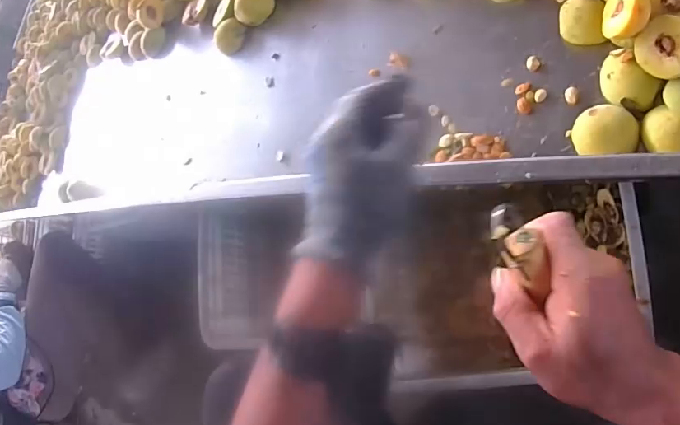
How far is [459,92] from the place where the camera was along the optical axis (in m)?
0.514

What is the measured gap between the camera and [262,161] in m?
0.666

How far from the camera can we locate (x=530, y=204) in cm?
70.4

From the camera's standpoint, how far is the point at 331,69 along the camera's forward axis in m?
0.625

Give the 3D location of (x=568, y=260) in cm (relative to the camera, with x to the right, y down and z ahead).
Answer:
(13.1, 2.7, 27.0)

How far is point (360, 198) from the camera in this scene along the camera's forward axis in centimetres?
34.9

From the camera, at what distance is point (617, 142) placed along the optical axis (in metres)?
0.410

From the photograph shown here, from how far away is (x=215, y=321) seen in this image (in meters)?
0.906

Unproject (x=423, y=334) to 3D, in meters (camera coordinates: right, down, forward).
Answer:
(0.122, 0.183, 0.737)

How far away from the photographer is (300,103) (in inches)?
25.24

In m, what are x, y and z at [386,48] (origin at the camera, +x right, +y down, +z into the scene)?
(0.050, -0.194, 0.578)

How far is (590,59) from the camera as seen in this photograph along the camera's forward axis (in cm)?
44.0
